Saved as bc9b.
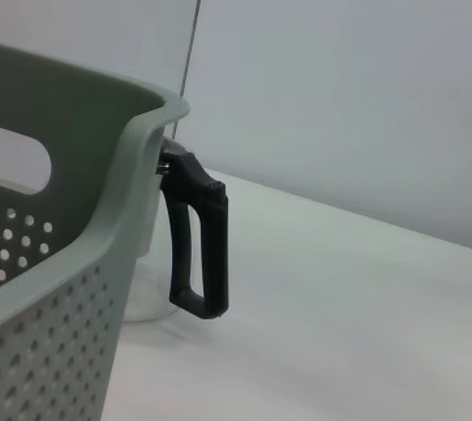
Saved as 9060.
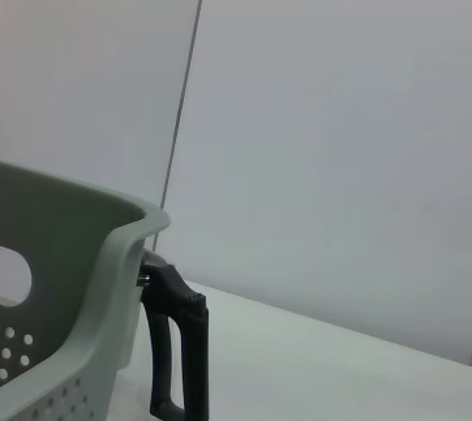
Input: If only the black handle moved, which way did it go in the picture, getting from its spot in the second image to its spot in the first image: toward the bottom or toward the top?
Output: toward the top
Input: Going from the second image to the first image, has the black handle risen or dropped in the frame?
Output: risen
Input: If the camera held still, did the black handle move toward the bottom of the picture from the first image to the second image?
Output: yes
